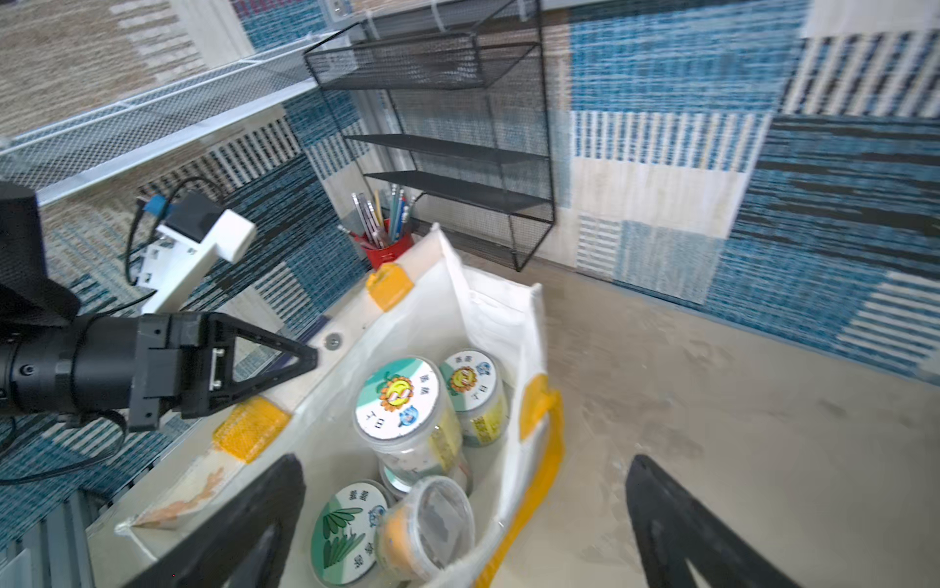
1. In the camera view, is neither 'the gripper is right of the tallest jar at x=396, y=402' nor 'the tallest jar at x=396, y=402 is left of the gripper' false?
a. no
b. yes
b
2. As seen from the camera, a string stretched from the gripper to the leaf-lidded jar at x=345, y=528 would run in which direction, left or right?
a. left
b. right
a
